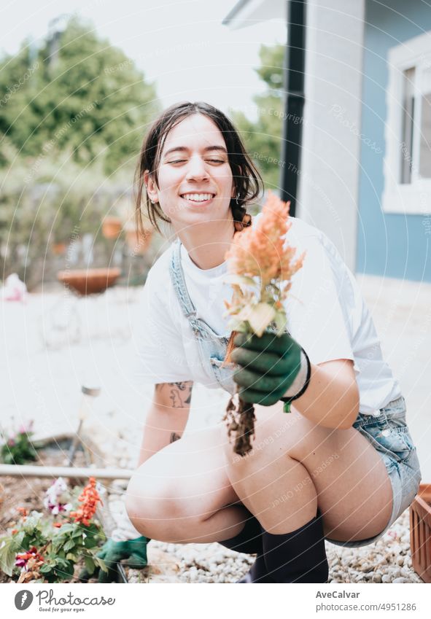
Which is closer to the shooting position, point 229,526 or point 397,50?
point 229,526

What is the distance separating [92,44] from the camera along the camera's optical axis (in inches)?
187

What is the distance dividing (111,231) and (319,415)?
3.43m

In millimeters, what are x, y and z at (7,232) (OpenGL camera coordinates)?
(-1413, 526, -4492)

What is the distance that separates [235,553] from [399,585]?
0.39 metres

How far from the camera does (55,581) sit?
1.19 m

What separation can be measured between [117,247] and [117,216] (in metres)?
0.46

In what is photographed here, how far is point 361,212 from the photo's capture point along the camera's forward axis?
11.9 feet

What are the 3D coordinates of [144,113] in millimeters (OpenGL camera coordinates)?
(-450, 1247, -4199)

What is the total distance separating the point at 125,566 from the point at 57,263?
12.4ft

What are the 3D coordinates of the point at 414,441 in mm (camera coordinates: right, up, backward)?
(571, -378, -1894)

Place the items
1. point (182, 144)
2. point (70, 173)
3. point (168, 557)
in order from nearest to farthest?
point (182, 144) < point (168, 557) < point (70, 173)

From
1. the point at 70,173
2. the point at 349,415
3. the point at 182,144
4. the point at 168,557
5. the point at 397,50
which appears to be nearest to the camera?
the point at 349,415

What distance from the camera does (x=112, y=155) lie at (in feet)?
15.4

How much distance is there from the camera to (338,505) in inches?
41.7

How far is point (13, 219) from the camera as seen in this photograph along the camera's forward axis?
4230mm

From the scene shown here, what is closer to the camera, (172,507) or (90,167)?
(172,507)

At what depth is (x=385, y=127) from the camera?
140 inches

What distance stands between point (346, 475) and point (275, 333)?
0.32 metres

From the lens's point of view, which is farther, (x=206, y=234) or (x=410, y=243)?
(x=410, y=243)

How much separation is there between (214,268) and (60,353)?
2548 millimetres

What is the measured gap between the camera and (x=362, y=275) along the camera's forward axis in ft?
12.6

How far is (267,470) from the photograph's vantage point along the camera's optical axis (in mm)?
999
